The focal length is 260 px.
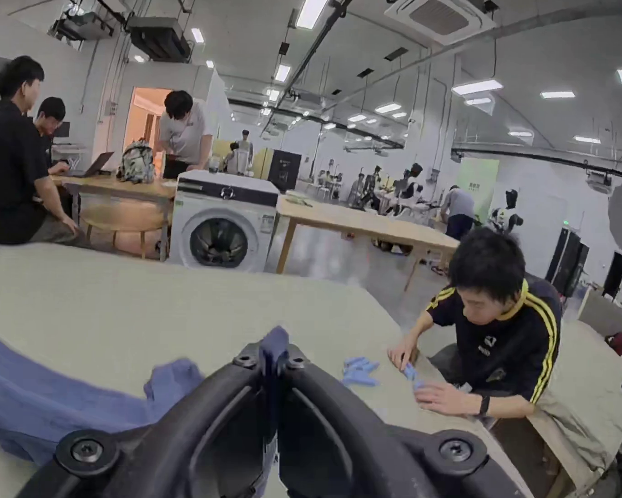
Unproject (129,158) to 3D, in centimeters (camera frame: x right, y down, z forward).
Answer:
(-116.0, -58.4, 132.2)

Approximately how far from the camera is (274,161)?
297.00 inches

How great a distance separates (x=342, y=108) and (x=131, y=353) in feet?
29.709

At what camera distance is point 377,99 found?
740.8cm

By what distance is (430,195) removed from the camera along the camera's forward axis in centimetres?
628.3

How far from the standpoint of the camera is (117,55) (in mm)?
3617

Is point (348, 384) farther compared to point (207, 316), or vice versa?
point (207, 316)

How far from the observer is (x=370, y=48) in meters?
6.143

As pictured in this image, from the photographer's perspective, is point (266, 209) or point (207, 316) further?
point (266, 209)

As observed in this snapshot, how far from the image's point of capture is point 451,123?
5793 mm

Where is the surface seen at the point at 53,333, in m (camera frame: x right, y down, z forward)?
(-0.581, 0.215, 0.372)

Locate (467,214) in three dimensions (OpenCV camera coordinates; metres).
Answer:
(2.262, -0.448, 3.290)

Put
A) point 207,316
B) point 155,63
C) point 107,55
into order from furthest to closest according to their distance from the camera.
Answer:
point 155,63, point 107,55, point 207,316

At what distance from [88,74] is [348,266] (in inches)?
266.37

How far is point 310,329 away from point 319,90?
8995 mm

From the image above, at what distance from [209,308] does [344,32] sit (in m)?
7.828

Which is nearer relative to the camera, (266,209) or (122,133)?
(266,209)

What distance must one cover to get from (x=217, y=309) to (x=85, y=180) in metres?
1.330

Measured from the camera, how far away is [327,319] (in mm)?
838

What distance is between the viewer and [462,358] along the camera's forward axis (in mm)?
740

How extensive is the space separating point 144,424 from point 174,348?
0.226 m

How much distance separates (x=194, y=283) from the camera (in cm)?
82.8

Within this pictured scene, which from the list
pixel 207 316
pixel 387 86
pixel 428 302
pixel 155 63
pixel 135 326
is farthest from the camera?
pixel 387 86
